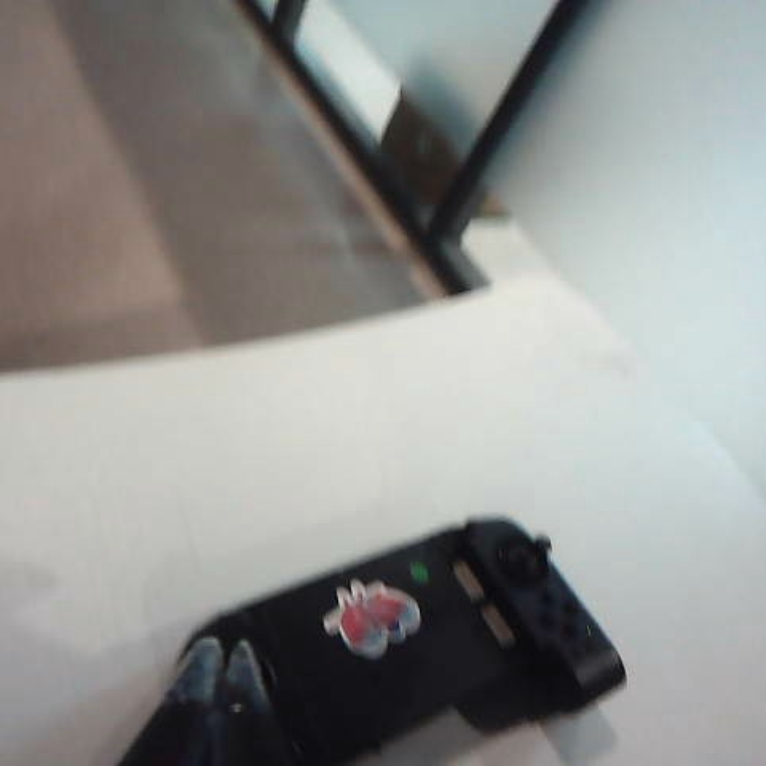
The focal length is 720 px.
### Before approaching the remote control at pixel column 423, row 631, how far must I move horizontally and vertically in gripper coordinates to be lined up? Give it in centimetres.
Move 7.2 centimetres to the right and 20.1 centimetres down.

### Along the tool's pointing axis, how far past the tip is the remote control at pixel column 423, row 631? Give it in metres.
Still 0.191 metres.

